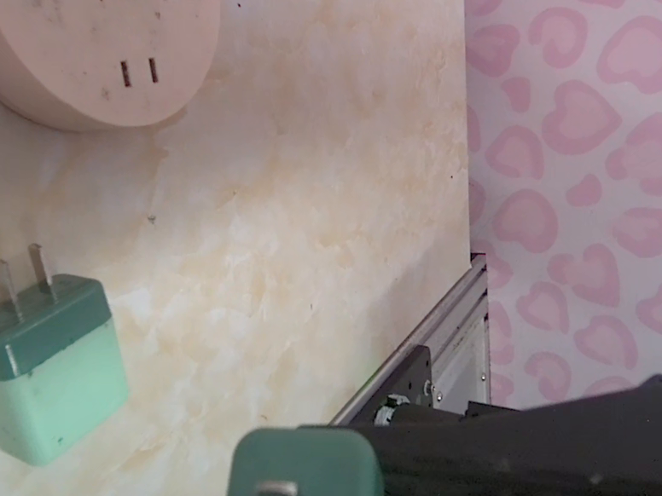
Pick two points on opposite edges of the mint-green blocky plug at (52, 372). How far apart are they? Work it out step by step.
Physical size ≈ 6.0 cm
Opposite edges: (5, 262), (81, 438)
Size in the image = √((81 − 5)² + (438 − 262)²) = 192 px
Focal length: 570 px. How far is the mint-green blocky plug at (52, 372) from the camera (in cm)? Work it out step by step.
Distance from the camera = focal length × physical size / size in the image = 570 × 6.0 / 192 = 17.8 cm
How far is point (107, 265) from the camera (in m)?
0.224
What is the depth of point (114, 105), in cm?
18.9
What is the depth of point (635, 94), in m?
0.565
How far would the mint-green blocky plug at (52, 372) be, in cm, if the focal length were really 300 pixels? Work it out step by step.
Distance from the camera = focal length × physical size / size in the image = 300 × 6.0 / 192 = 9.4 cm
